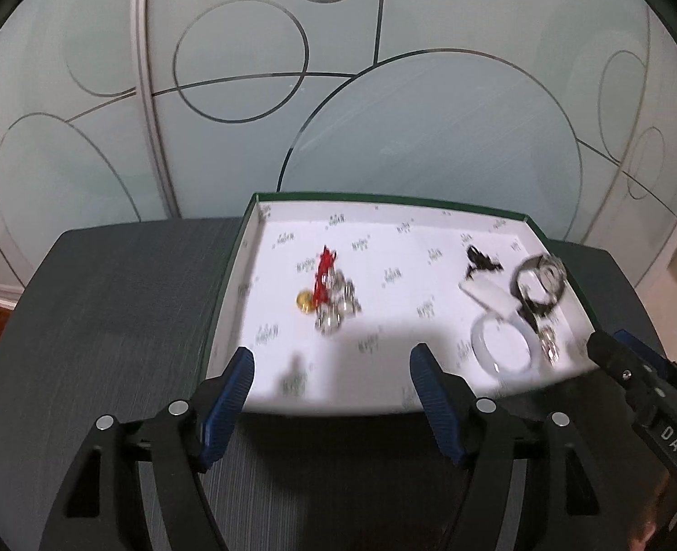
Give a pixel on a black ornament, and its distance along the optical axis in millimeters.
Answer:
(481, 260), 262 millimeters

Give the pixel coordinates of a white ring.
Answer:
(504,346)

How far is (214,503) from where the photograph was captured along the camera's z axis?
0.113 m

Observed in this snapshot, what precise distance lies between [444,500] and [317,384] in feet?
0.390

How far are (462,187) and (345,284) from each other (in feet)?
0.748

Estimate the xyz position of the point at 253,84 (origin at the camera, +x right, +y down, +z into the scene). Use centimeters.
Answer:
(-8.8, -20.1, 23.3)

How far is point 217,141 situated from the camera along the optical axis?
27.7cm

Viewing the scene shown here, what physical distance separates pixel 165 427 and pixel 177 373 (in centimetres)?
13.1

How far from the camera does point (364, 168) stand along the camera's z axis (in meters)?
0.317

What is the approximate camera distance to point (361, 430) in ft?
0.515

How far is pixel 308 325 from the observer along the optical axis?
8.16 inches

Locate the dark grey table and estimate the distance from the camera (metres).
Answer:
(102,317), 0.189 metres

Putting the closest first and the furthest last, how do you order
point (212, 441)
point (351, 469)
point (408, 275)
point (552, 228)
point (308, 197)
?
1. point (212, 441)
2. point (351, 469)
3. point (408, 275)
4. point (308, 197)
5. point (552, 228)

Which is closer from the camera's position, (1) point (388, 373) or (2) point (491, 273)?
(1) point (388, 373)

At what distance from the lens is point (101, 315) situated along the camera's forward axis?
0.190 m

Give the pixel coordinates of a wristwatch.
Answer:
(540, 283)

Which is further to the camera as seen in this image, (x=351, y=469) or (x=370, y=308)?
(x=370, y=308)

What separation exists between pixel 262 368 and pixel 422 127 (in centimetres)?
29.2

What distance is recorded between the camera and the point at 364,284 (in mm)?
240

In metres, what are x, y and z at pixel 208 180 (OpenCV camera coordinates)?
(-0.166, -0.122, 0.315)

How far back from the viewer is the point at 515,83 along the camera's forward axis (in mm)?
220
